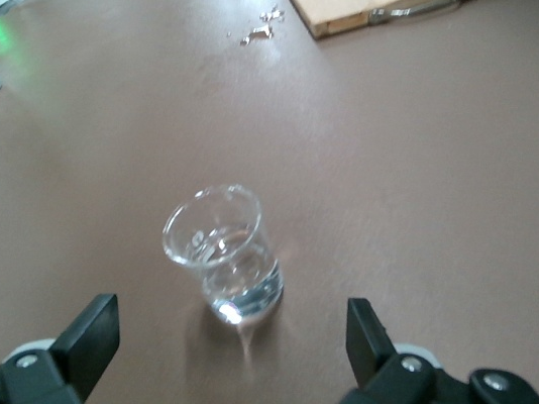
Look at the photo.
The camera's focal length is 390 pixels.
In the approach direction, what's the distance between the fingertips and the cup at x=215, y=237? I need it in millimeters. 50 millimeters.
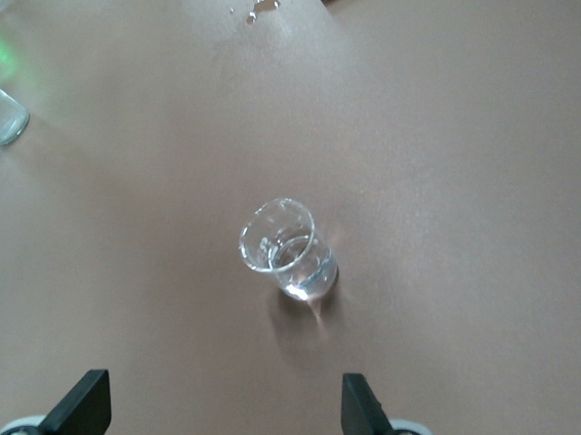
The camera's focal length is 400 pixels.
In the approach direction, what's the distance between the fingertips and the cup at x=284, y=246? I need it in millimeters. 112 millimeters.
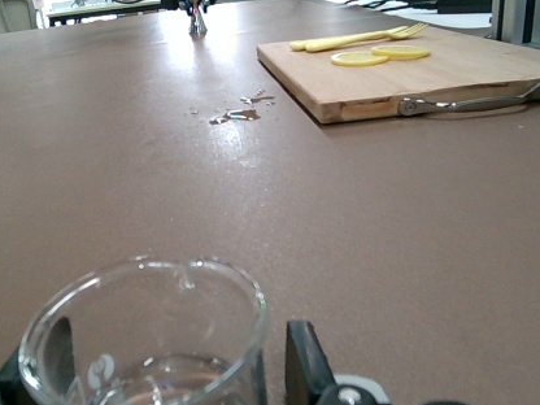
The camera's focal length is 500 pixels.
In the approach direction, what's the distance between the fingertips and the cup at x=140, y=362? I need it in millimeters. 12 millimeters.
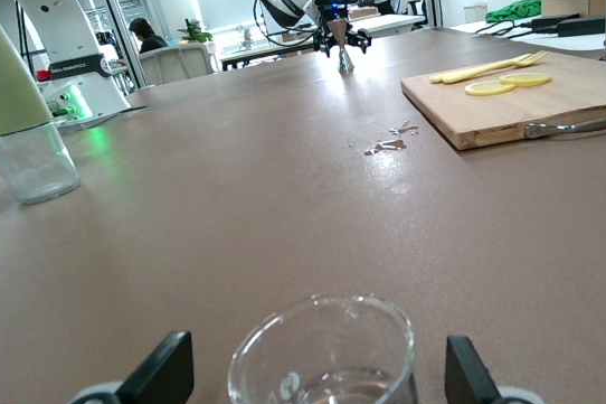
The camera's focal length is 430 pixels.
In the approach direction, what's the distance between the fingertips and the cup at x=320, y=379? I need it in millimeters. 9 millimeters.
